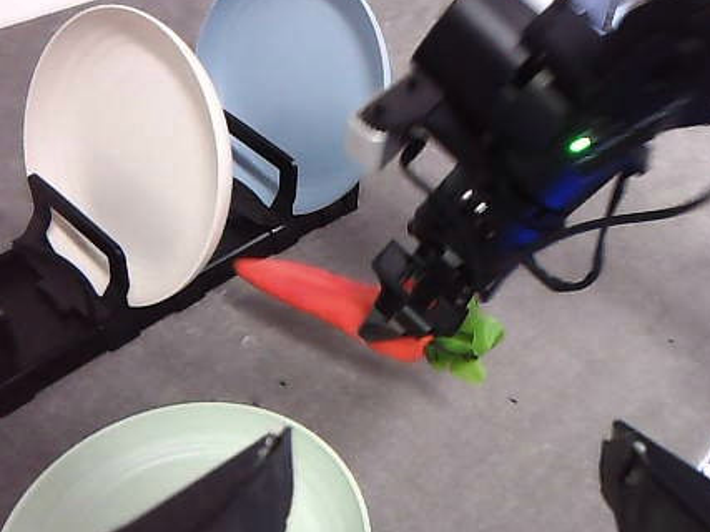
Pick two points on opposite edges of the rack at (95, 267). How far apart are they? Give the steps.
Real span ≈ 12.5 cm
Endpoints: (44, 180), (135, 334)
Apparent span = sqrt((135 - 44)^2 + (334 - 180)^2) = 179 px
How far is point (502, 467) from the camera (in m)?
0.511
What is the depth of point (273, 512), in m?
0.118
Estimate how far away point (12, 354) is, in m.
0.484
